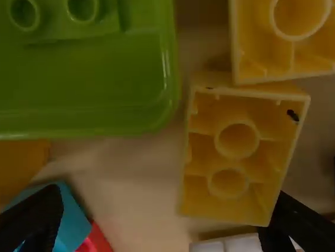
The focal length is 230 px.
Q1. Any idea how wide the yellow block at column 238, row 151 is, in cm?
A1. 3.0 cm

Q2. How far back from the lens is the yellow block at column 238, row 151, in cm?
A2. 6.9 cm

